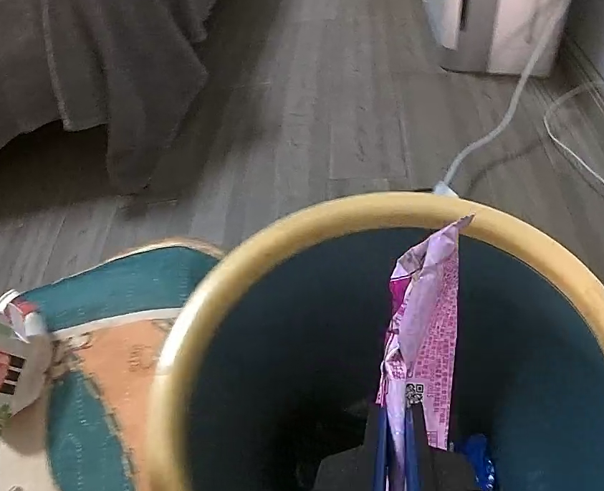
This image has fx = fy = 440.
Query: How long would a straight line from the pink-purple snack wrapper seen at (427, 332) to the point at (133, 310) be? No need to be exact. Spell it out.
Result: two hundred twelve millimetres
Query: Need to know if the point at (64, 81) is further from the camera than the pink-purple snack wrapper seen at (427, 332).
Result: yes
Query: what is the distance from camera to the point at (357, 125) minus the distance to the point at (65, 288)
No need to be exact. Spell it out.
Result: four hundred thirty-six millimetres
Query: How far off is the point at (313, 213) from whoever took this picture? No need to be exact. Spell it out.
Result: two hundred fifty-six millimetres
